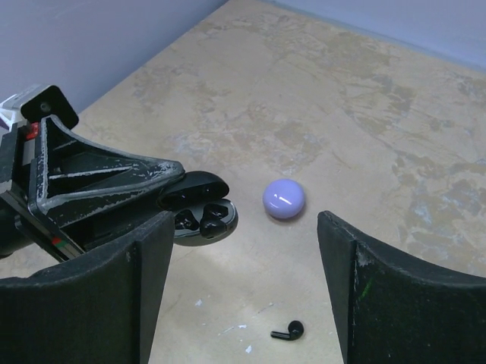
Q1. left or right of the gripper, the black earbud at (296, 327)?
A1. Right.

Q2. left or right of the gripper, the lavender round puck at (284, 196)?
A2. Right.

Q3. Is the lavender round puck at (284, 196) beyond where the jaws end up after a 6.5 centimeters advance along their pointing direction?
A3. Yes.

